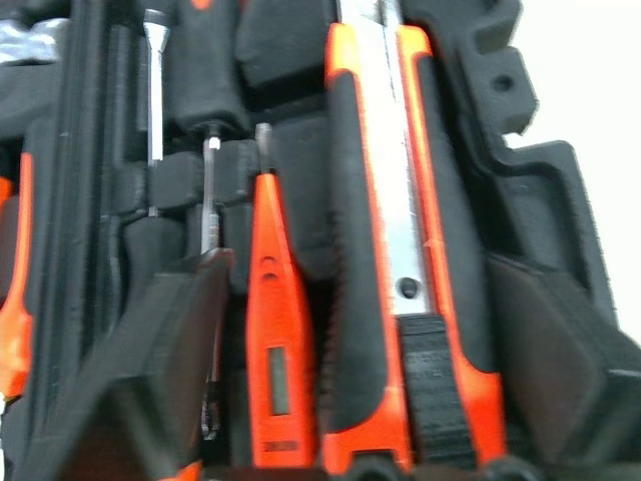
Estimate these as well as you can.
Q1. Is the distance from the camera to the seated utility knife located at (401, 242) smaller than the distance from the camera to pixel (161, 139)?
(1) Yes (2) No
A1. (1) Yes

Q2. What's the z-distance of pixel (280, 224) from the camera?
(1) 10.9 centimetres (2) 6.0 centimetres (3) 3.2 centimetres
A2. (1) 10.9 centimetres

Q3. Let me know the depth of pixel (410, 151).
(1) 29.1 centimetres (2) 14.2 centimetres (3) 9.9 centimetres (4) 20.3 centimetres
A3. (3) 9.9 centimetres

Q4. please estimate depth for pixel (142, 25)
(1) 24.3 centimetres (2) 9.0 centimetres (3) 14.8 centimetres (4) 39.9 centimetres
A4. (3) 14.8 centimetres

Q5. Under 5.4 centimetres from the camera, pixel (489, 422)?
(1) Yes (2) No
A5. (2) No

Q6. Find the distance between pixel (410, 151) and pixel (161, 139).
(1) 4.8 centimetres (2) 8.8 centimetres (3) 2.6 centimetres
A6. (2) 8.8 centimetres

